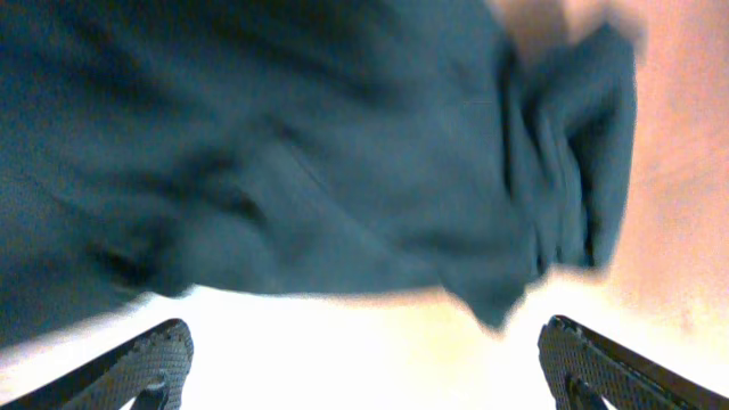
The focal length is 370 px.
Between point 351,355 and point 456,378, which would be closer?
point 351,355

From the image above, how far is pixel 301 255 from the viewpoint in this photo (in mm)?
216

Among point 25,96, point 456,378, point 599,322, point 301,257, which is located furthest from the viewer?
point 599,322

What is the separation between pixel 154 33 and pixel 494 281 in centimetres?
26.3

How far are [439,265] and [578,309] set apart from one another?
18.5 centimetres

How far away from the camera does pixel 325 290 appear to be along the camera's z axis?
22.7 cm

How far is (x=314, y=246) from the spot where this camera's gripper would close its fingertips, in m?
0.127

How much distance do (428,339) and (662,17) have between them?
35.6 centimetres

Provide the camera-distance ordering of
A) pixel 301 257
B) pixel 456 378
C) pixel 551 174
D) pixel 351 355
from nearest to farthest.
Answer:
pixel 301 257, pixel 351 355, pixel 551 174, pixel 456 378

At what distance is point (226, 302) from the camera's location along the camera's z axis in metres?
0.204

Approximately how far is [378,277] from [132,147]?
15.6 centimetres

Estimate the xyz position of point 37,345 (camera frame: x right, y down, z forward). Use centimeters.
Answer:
(-15.3, 6.5, 17.0)

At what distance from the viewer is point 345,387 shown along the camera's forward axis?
0.250 meters

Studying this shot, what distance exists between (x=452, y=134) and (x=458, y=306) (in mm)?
130

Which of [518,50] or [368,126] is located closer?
[368,126]

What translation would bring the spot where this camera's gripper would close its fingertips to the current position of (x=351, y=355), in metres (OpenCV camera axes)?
(-0.010, 0.067, 0.152)

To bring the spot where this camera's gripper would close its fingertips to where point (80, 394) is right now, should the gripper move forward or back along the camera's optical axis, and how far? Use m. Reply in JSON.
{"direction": "back", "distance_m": 0.036}

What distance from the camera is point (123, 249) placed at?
0.586 ft

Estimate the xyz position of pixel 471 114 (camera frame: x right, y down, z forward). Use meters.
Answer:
(0.070, -0.061, 0.249)

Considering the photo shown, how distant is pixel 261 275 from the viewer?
0.680ft

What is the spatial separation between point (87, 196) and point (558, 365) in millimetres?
195

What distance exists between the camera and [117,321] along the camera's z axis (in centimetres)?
18.2

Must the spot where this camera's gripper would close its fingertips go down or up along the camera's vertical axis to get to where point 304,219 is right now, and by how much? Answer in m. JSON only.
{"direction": "up", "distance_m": 0.026}

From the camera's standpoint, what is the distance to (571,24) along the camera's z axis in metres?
0.284

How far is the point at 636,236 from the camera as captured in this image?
0.373 meters

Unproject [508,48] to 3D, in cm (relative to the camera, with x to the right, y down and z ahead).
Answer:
(9.7, -10.8, 25.2)

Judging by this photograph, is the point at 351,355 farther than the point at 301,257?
Yes
